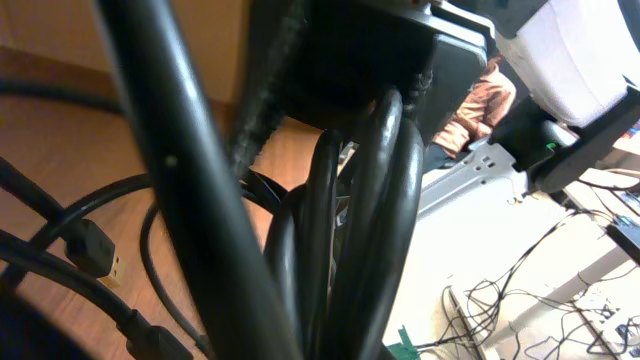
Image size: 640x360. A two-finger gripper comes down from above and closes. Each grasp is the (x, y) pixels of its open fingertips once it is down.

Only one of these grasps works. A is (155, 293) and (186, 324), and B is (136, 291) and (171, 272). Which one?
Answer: B

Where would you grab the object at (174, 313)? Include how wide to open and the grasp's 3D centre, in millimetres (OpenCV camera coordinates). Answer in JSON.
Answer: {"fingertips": [[148, 302], [174, 289]], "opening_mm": 35, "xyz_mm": [-217, 158, 443]}

